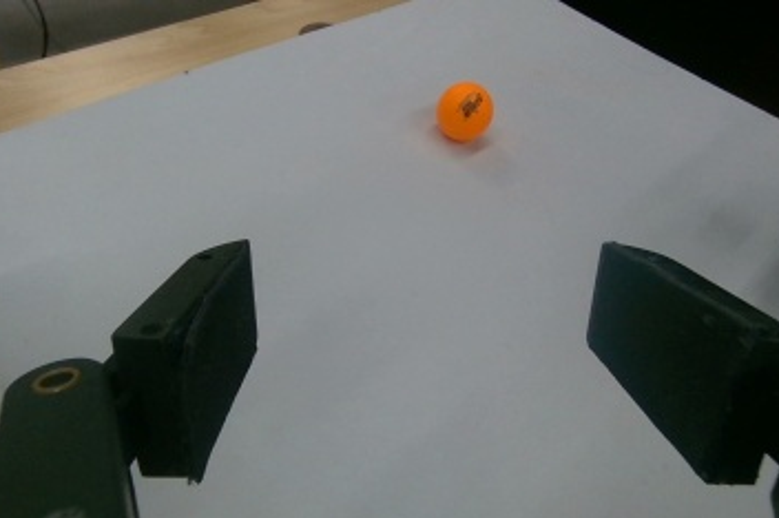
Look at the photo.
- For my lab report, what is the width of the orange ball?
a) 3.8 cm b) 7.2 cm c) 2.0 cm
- a)
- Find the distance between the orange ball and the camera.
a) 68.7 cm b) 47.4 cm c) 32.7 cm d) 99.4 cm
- c)
